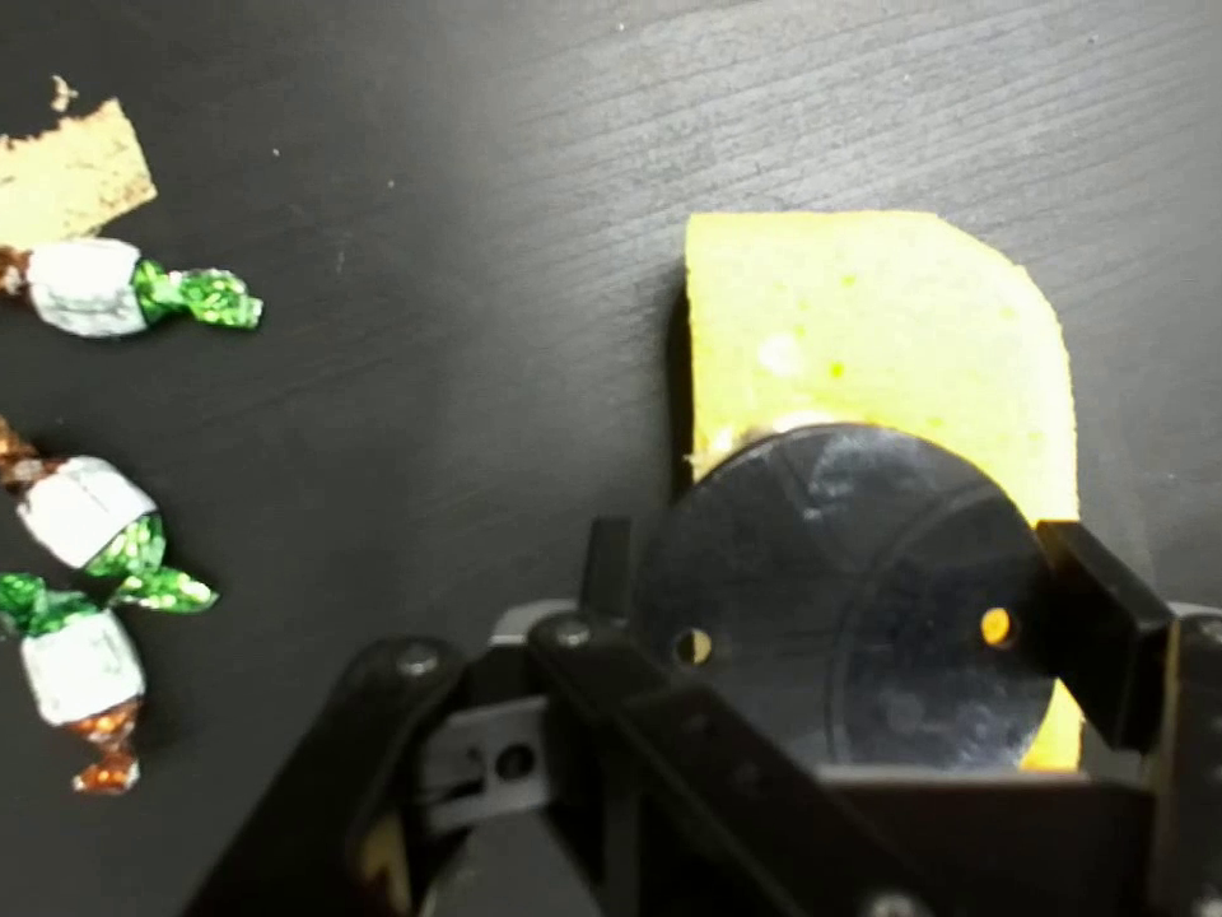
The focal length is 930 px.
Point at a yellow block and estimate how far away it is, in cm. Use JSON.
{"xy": [868, 320], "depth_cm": 18.5}
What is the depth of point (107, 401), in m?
0.22
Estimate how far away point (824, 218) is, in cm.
19.2
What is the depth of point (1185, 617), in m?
0.12
